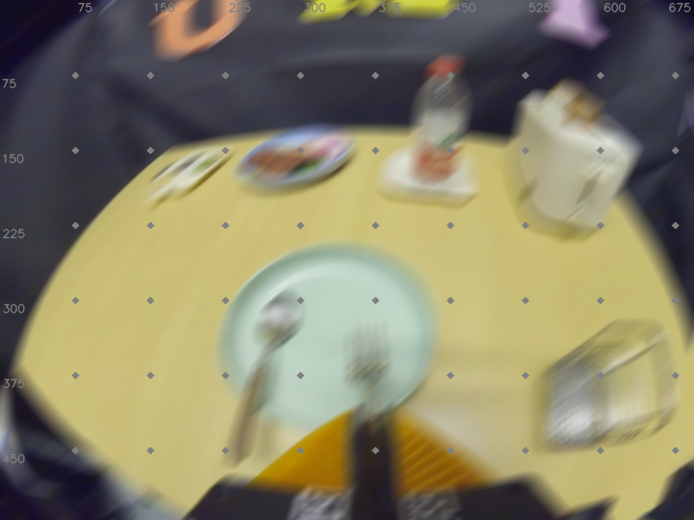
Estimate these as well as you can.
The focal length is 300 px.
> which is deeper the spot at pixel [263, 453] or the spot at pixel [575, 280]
The spot at pixel [575, 280] sits farther back.
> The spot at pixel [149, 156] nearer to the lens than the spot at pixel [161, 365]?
No
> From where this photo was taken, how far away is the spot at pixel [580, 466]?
13.5cm or so.
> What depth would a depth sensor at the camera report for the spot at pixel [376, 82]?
Somewhere near 60.6cm.
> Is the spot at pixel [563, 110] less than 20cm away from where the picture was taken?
No
